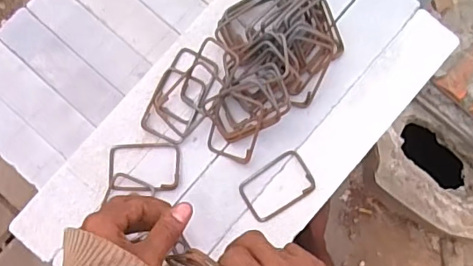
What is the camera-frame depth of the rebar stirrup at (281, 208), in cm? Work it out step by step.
Edges: (246, 206), (307, 167)
True size across the view ≈ 9.7 cm
Apparent size = √((307 − 246)² + (206 − 167)²) = 72 px
Focal length ≈ 490 px
Distance from the camera = focal length × true size / apparent size = 490 × 9.7 / 72 = 66.0 cm
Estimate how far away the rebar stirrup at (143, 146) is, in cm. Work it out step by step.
Edges: (109, 165), (180, 165)
True size across the view ≈ 9.6 cm
Apparent size = 180 − 109 = 71 px
Distance from the camera = focal length × true size / apparent size = 490 × 9.6 / 71 = 66.3 cm
